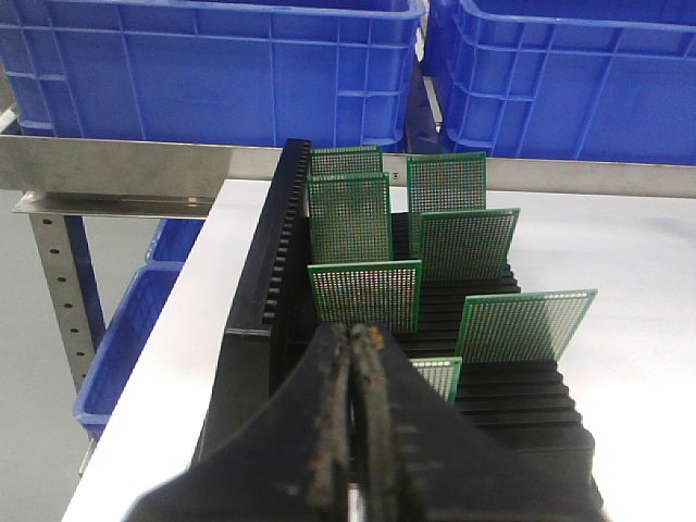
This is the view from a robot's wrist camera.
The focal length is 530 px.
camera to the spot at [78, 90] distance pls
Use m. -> Roughly 0.540 m from the viewpoint.
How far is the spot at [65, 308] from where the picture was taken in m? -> It's about 0.829 m away.
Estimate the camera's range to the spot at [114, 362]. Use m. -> I'd say 0.861 m.
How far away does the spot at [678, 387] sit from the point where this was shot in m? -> Around 0.344 m.
